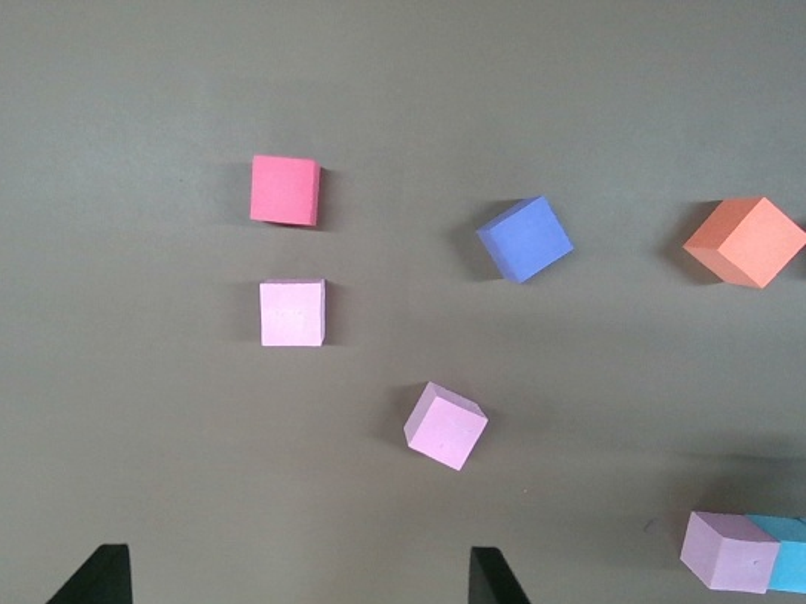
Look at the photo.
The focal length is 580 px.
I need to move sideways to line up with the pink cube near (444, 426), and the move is 4.8 in to the right.
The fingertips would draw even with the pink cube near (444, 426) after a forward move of 16.6 in.
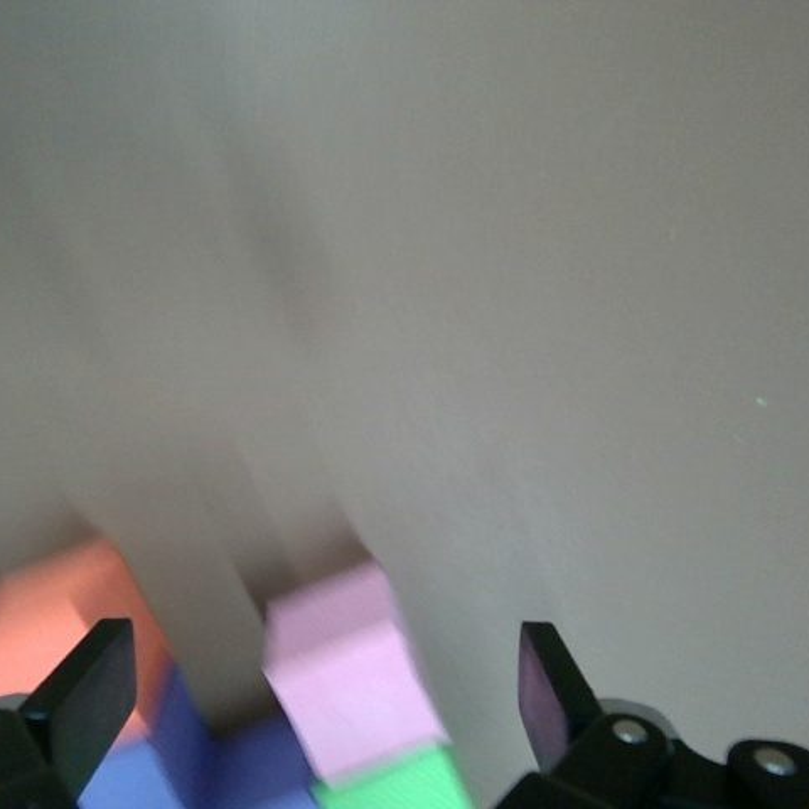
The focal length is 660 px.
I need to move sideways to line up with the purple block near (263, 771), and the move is 1.6 in to the left.
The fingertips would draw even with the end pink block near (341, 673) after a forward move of 4.2 in.
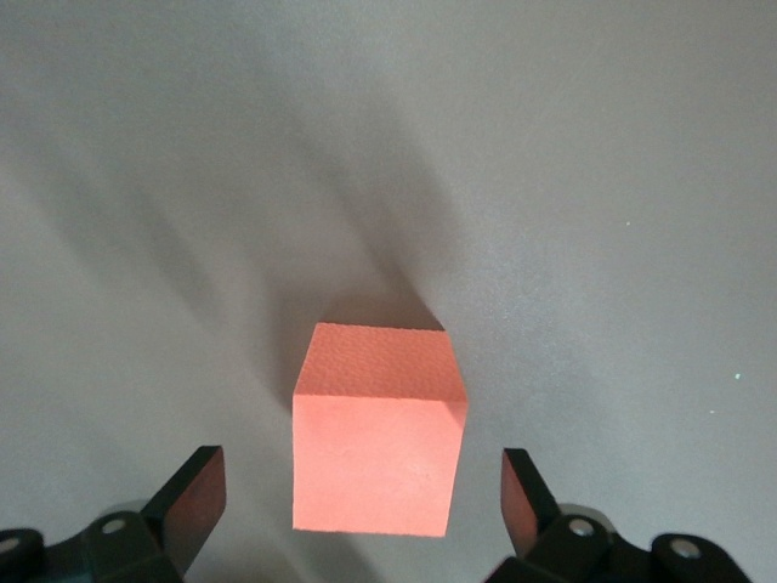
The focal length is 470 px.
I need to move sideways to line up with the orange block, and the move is 0.2 in to the right.
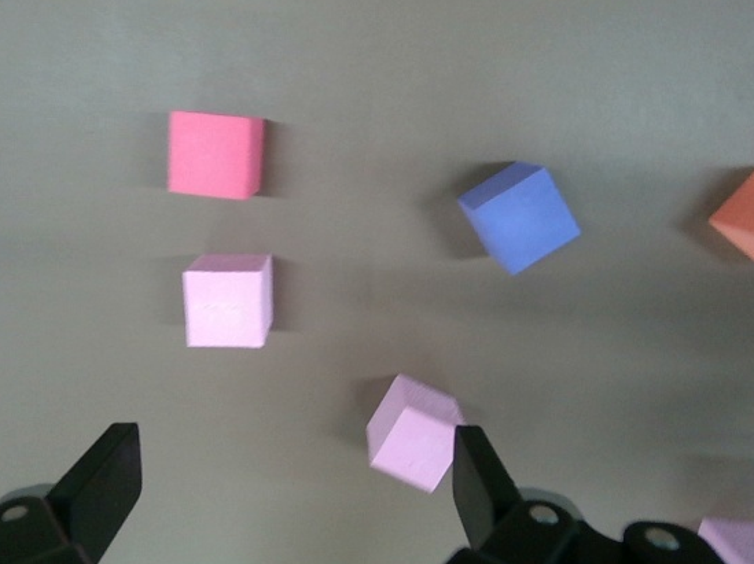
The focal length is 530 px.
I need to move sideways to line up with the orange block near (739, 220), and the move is 13.3 in to the right.
